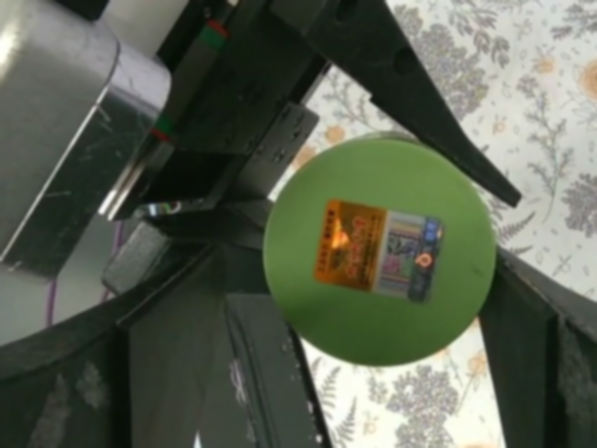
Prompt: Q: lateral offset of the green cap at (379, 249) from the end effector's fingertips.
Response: Right: 7 mm.

